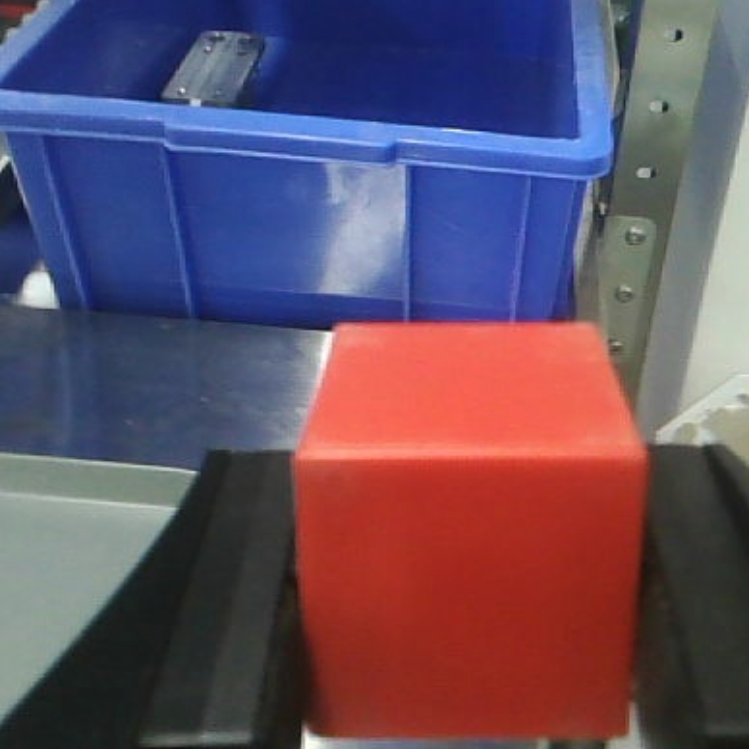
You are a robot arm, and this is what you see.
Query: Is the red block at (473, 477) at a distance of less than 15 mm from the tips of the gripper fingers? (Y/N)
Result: N.
